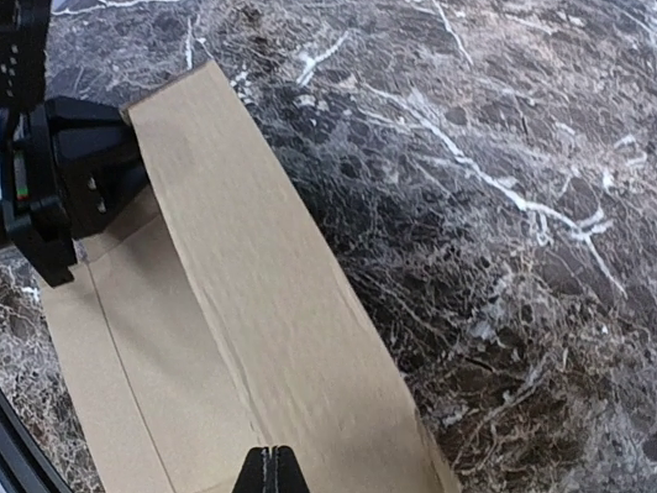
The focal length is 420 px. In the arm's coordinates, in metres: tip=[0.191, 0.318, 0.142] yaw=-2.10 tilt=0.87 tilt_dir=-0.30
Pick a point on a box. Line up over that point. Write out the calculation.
Box: at (211, 366)
Going straight down, the gripper lands at: (337, 437)
Error right in the image ≈ -0.072 m
Error up in the image ≈ 0.042 m
Image right, in the arm's axes = (cos(yaw), sin(yaw)) = (cos(-2.10), sin(-2.10)) = (-0.505, -0.863)
Image up, in the arm's axes = (-sin(yaw), cos(yaw)) = (0.863, -0.505)
Move = error right × image right + error up × image up = -0.072 × (-0.505, -0.863) + 0.042 × (0.863, -0.505) = (0.073, 0.041) m
Target = tip + move = (0.191, 0.318) + (0.073, 0.041) = (0.264, 0.359) m
Length of the move = √(0.073² + 0.041²) = 0.084 m
Lined up to begin with (within 0.02 m)? 0.084 ≥ 0.02, so no
